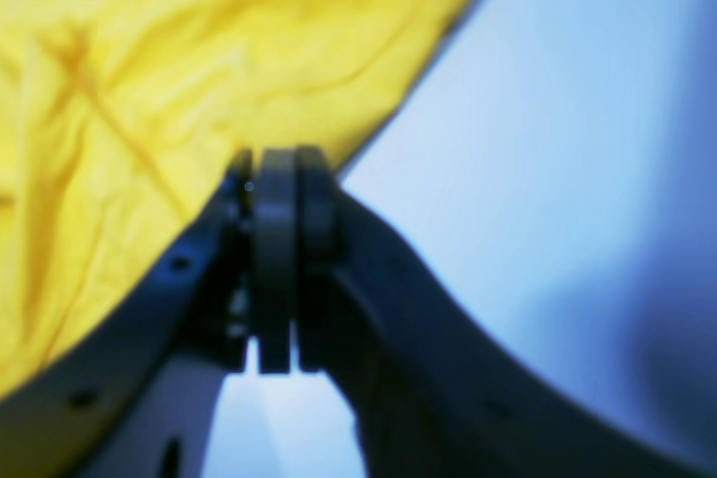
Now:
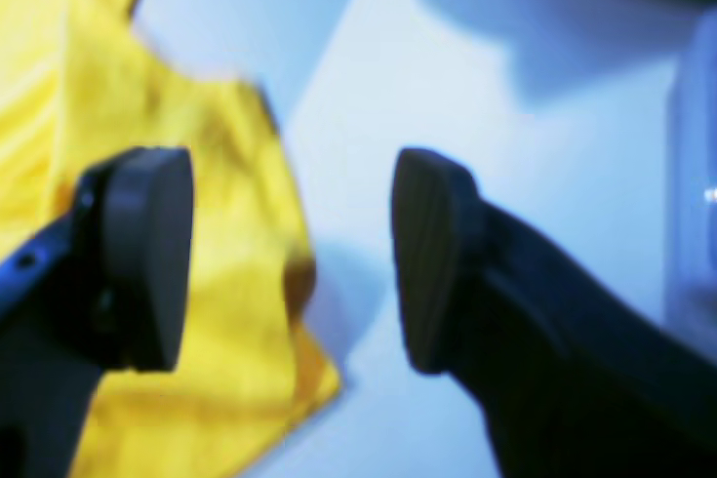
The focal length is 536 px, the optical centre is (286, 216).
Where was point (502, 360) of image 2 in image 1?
on the gripper
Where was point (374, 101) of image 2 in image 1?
out of view
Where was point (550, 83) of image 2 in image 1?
out of view
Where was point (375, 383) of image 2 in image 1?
out of view
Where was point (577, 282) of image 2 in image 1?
on the gripper
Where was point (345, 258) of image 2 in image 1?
out of view
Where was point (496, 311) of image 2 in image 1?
on the gripper
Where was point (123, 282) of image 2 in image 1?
on the gripper
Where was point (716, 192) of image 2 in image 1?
out of view
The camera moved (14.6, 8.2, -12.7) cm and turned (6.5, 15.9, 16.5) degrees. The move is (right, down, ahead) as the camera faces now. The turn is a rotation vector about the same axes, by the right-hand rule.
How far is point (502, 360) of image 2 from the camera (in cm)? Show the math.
In image 1: it moves with the camera, so can't triangulate
Estimated depth ≈ 7.4 cm
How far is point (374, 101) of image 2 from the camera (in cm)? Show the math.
In image 1: out of view, so can't triangulate
Estimated depth ≈ 29.9 cm
